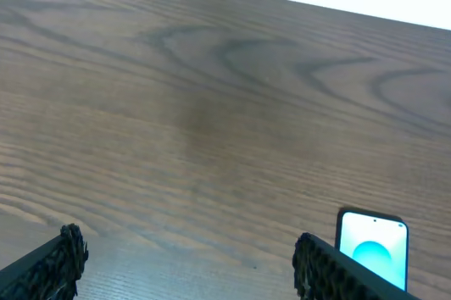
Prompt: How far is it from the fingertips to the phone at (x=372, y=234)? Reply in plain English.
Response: The gap from the gripper tips to the phone at (x=372, y=234) is around 29 cm.

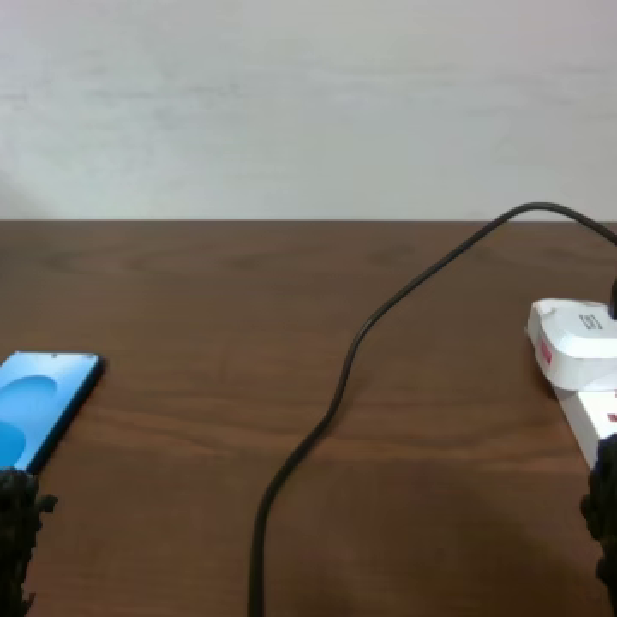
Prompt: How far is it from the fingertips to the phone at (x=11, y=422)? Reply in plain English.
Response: The gap from the gripper tips to the phone at (x=11, y=422) is around 31 cm.

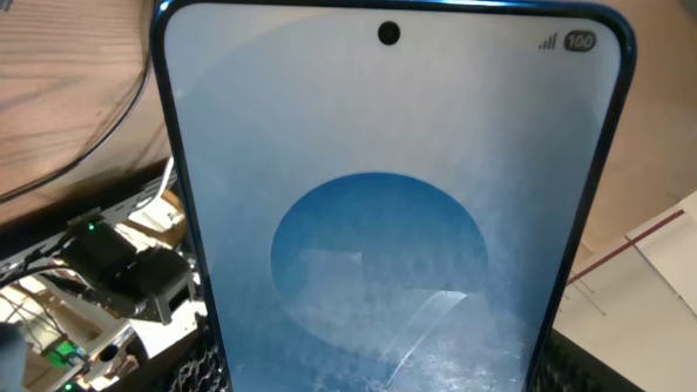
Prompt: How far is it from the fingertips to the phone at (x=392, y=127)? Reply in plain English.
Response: The gap from the gripper tips to the phone at (x=392, y=127) is around 6 cm.

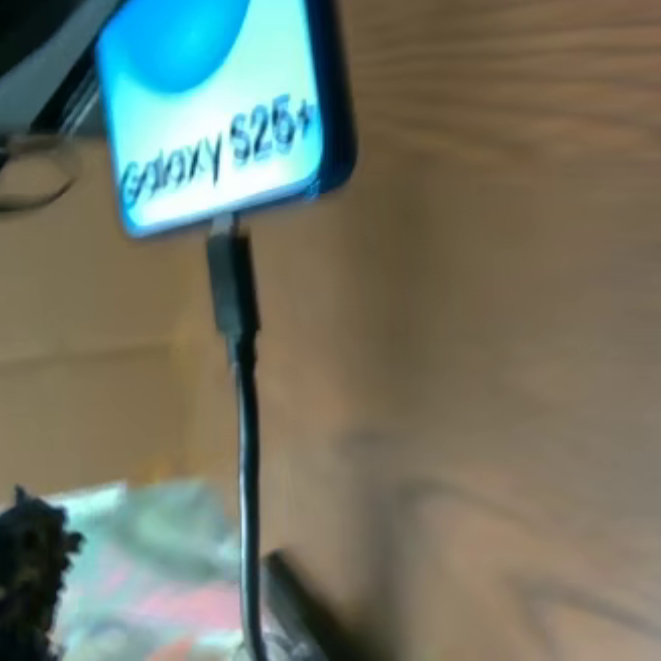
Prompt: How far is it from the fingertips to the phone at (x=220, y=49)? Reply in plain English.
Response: The gap from the gripper tips to the phone at (x=220, y=49) is around 9 cm.

